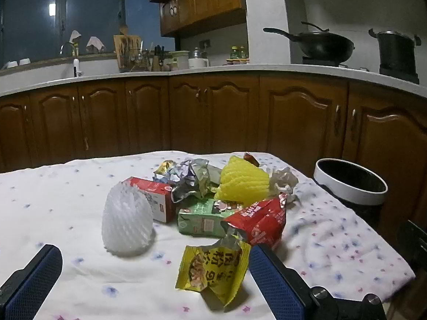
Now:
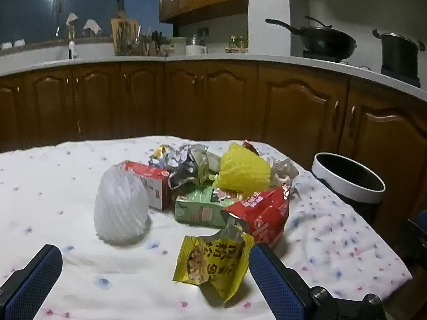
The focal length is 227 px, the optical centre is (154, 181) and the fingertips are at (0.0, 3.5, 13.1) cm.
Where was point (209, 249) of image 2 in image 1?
[206, 258]
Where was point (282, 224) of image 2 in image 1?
[279, 232]
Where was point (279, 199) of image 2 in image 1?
[275, 208]
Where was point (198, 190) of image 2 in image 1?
[199, 202]
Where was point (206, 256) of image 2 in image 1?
[205, 264]
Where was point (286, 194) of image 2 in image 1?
[283, 203]
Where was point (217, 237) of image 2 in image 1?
[216, 246]
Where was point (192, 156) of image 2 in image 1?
[193, 170]
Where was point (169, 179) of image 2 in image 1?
[171, 193]
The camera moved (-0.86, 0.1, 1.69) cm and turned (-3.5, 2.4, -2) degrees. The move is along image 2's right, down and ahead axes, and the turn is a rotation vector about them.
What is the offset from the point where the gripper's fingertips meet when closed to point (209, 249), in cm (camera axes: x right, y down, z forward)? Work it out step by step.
Same point in image 1: (206, 258)
Lens distortion: small
Without the rotation = (206, 258) rotated by (3.5, -2.4, 2) degrees = (193, 244)
Disparity in x = 193 - 209 = -16 px
Pixels from centre = 193 - 154 = 39 px
Depth = (focal length * move right - pixels from centre * move ahead) / disparity = (227 * (-0.86) - 39 * 1.69) / (-16) = (-195.22 - 65.91) / (-16) = -261.13 / (-16) = 16.3 cm
Right of the camera ≈ 4.1 cm
Down from the camera ≈ 5.2 cm
Offset = (right, down, depth) - fingertips = (4.1, 5.2, 16.3) - (0.0, 3.5, 13.1) = (4.1, 1.7, 3.2) cm
Would the fingertips close on that exact spot? no
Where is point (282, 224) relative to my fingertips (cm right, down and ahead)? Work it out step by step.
Same point in image 1: (279, 232)
Lens distortion: large, but it has little effect on this depth
Without the rotation = (279, 232) rotated by (3.5, -2.4, 2) degrees = (264, 221)
Disparity in x = 264 - 282 = -18 px
Pixels from centre = 264 - 154 = 110 px
Depth = (focal length * move right - pixels from centre * move ahead) / disparity = (227 * (-0.86) - 110 * 1.69) / (-18) = (-195.22 - 185.9) / (-18) = -381.12 / (-18) = 21.2 cm
Right of the camera ≈ 13.7 cm
Down from the camera ≈ 4.6 cm
Offset = (right, down, depth) - fingertips = (13.7, 4.6, 21.2) - (0.0, 3.5, 13.1) = (13.7, 1.1, 8.1) cm
Would the fingertips close on that exact spot? no
